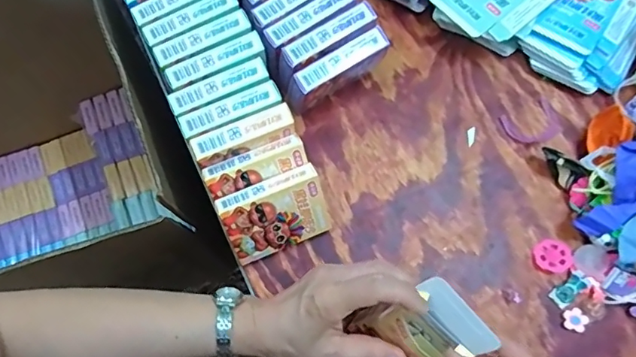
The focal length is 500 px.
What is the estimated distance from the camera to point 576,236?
1.619 ft

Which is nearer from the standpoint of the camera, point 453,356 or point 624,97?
point 453,356

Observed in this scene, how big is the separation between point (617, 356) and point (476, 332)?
0.186 meters

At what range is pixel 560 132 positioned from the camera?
0.515 m

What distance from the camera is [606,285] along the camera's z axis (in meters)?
0.475

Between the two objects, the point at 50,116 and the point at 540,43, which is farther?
the point at 50,116

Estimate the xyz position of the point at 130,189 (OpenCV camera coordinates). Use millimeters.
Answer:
(-321, 18, 815)

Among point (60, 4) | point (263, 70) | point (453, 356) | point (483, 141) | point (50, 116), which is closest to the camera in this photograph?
point (453, 356)

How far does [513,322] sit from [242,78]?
32.9 centimetres

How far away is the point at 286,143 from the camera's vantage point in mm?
442

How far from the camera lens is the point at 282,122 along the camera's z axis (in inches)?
17.14

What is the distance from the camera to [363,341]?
37.0cm

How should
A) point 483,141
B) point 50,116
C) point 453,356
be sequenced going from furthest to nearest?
point 50,116 > point 483,141 > point 453,356

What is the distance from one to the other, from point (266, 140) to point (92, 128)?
0.533m

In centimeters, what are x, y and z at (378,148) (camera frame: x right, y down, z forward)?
(5.7, -2.9, 50.6)

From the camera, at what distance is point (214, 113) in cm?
43.5

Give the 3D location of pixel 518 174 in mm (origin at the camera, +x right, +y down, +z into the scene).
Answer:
(192, -2, 509)

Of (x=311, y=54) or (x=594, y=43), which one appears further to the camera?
(x=594, y=43)

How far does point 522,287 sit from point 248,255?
0.254m

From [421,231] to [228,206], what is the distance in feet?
0.613

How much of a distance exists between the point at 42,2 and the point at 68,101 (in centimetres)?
29.3

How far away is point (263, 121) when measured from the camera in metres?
0.435

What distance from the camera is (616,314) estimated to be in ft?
1.562
